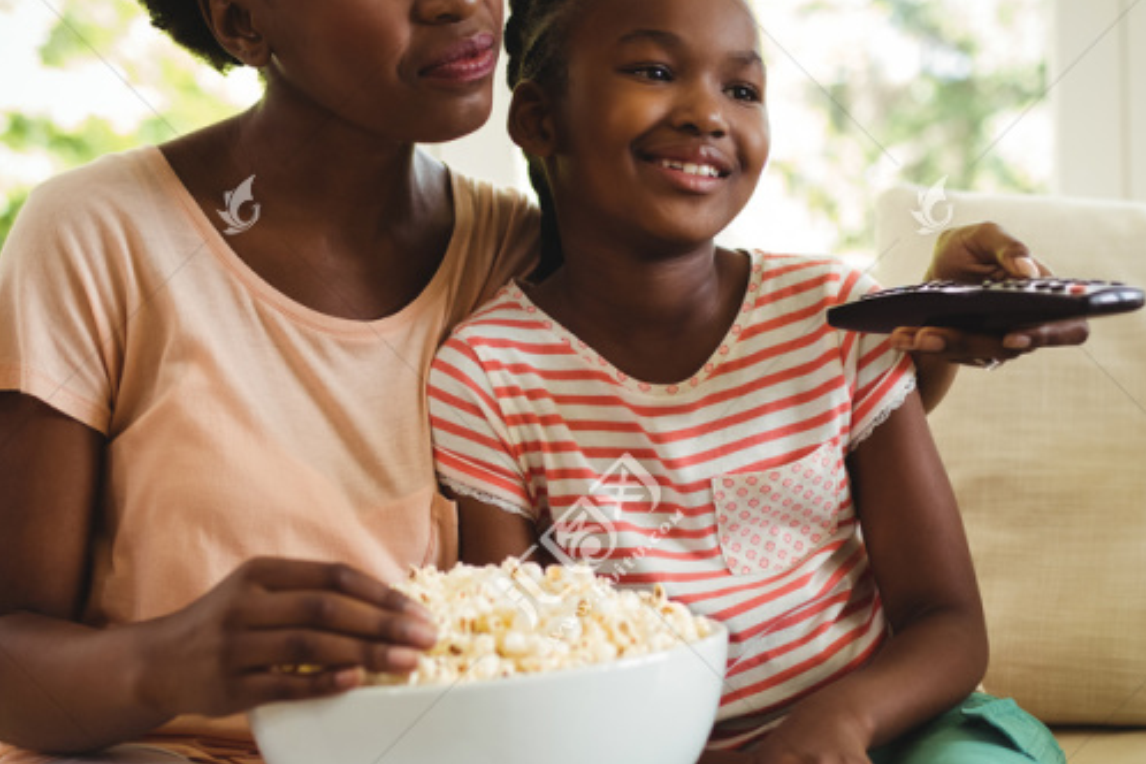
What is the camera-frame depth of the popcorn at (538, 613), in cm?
97.7
